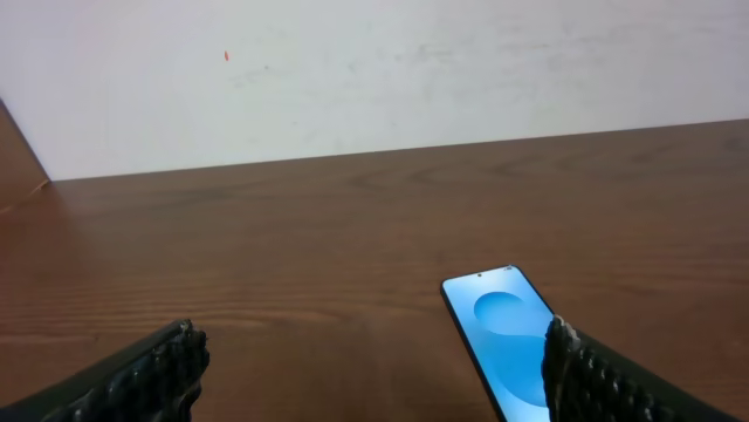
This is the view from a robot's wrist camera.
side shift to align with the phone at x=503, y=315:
9.9 centimetres to the right
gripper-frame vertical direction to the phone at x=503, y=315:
down
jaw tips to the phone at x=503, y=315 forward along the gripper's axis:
16.1 centimetres
